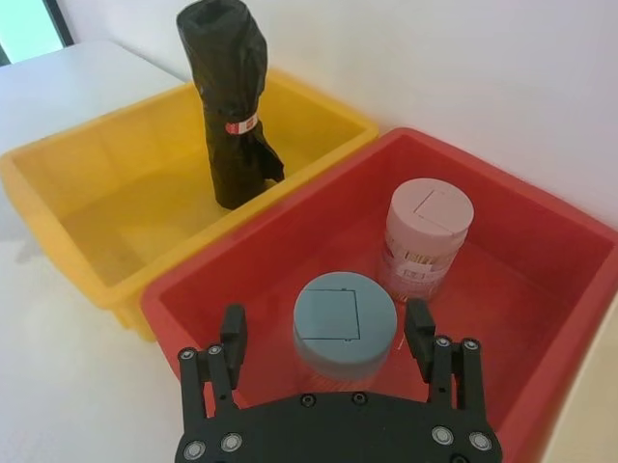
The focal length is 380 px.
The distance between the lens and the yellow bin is 13 inches.
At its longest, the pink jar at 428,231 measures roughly 3 inches.
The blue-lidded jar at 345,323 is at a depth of 7 inches.
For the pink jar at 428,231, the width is 2 inches.
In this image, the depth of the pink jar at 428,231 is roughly 9 inches.
